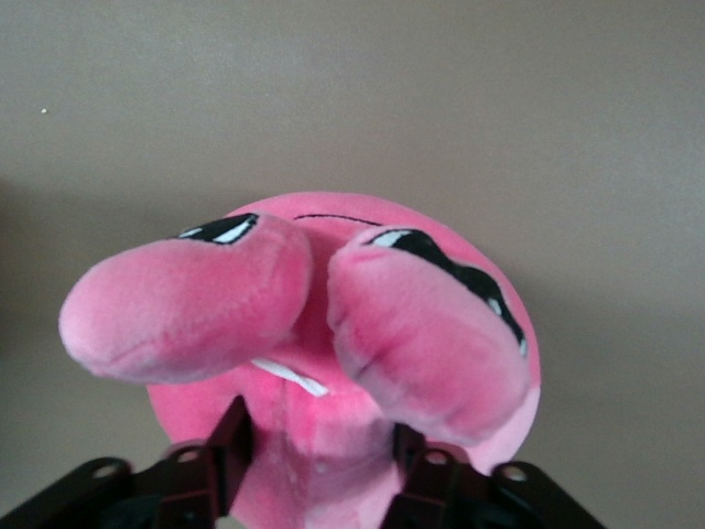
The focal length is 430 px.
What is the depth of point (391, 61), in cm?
24.1
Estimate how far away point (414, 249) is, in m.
0.126
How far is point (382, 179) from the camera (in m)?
0.254
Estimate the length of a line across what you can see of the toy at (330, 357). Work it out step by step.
Physical span: about 20.3 cm
Endpoints: (161, 422), (513, 289)
Span in the image = sqrt((513 - 161)^2 + (422 - 289)^2) = 376 px
